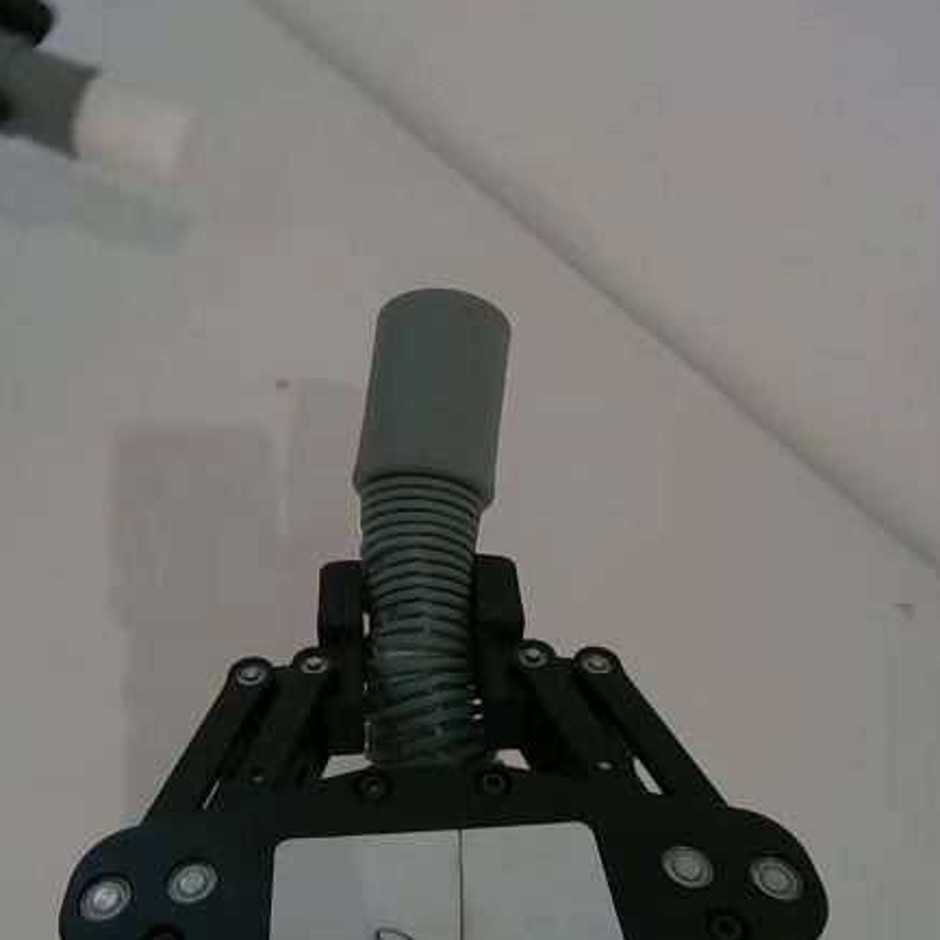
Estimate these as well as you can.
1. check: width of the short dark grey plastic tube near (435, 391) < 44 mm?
yes
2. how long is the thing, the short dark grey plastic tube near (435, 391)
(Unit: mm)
roughly 37 mm
